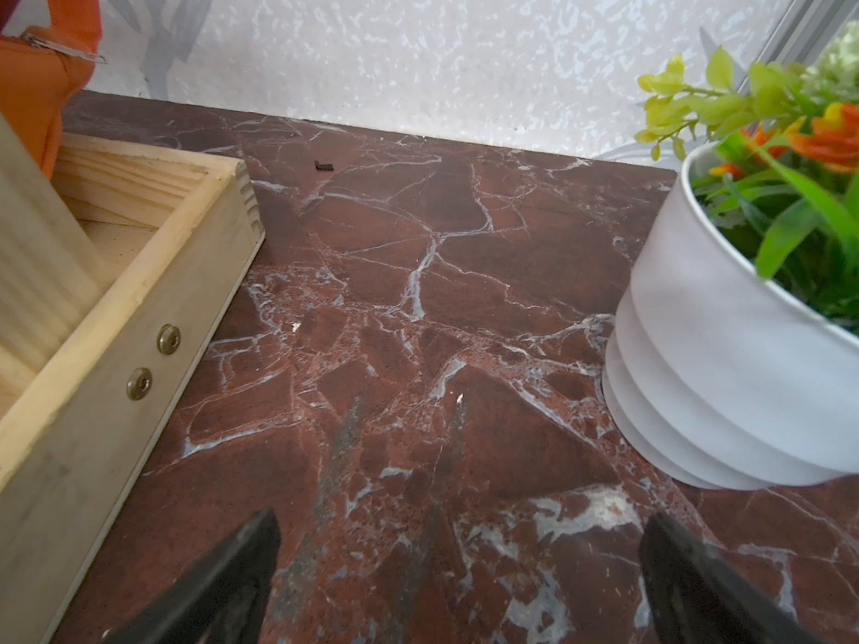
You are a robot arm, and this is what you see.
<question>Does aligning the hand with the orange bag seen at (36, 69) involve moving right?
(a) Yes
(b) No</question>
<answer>(b)</answer>
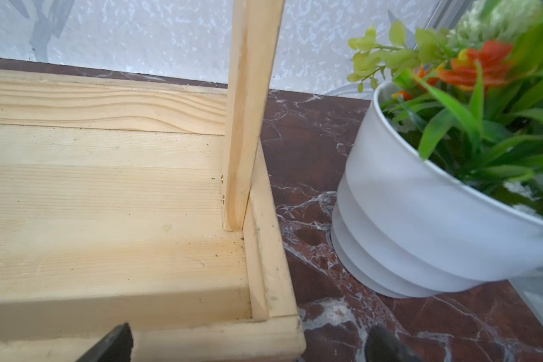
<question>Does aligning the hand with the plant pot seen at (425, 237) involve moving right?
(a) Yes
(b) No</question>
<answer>(a)</answer>
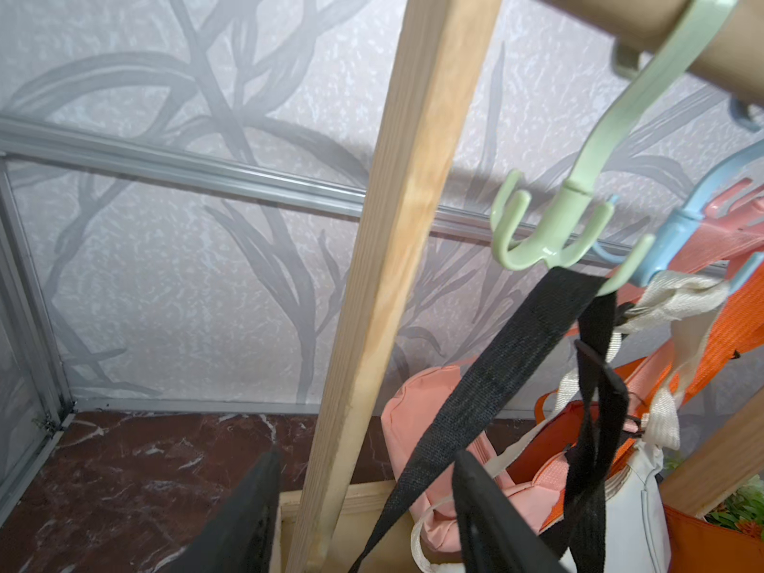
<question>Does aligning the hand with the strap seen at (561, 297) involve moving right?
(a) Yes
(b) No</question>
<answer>(a)</answer>
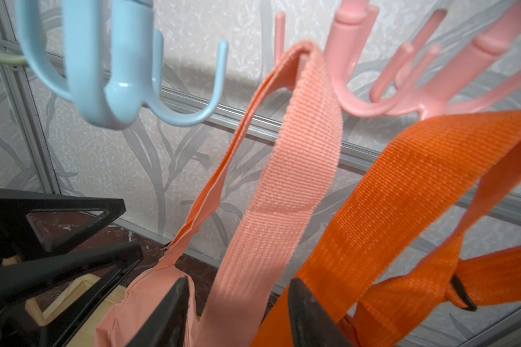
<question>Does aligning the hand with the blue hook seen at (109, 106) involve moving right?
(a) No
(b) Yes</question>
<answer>(a)</answer>
